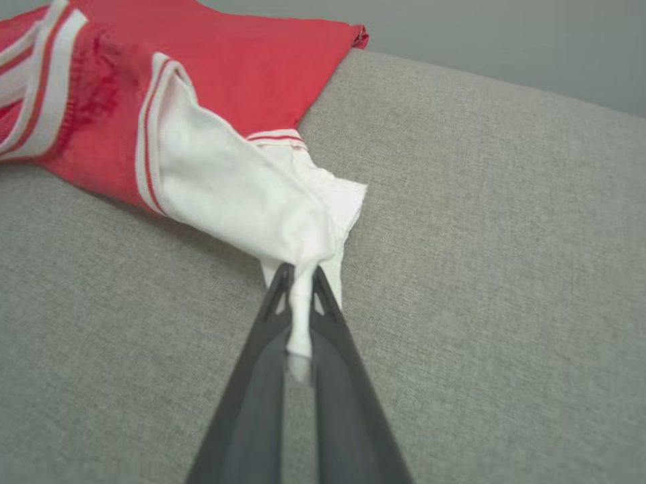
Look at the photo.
Pixel 410,376 — depth? Give it in centimeters. No need to be exact. Leave out the unit.
Answer:
15
What is the direct line distance between pixel 375,105 and pixel 159,402? Give it in centimeters. No need to be exact. Leave out the unit.
Answer:
23
What distance separates pixel 154,444 from the camera? Give it in centimeters. No need to be exact. Leave out the unit.
Answer:
13
Estimate the distance between the camera and pixel 625,433. Give it in centimeters. No need to be exact. Leave out the unit.
Answer:
15
the depth at pixel 375,105? Give it in centimeters. No need to be exact. Leave out the unit.
Answer:
25
Depth to pixel 260,74, please. Give it in centimeters. No need to be exact. Leave out the unit.
Answer:
24
How far off is pixel 154,444 from pixel 111,417? Give it in centimeters. No need to be exact. Leave out the unit.
Answer:
2
